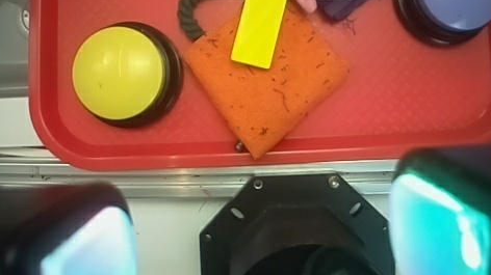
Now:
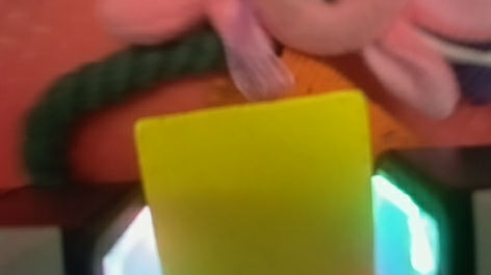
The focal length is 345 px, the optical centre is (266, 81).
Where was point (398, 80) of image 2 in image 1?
out of view
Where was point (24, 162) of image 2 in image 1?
[181, 5]
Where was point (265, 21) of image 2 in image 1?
out of view
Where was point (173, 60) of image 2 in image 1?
out of view
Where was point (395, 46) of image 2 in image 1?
out of view
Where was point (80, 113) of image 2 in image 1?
out of view
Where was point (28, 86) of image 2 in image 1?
out of view
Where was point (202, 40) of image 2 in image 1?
out of view
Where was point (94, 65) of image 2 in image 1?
out of view
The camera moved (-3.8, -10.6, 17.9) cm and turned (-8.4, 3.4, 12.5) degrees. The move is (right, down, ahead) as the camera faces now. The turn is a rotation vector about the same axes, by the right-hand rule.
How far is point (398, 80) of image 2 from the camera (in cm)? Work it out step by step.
In image 1: out of view, so can't triangulate
Depth by eye: about 7.6 cm
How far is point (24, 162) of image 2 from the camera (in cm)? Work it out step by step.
In image 1: (181, 5)
Lens distortion: too large to triangulate
Depth by eye: about 8.7 cm
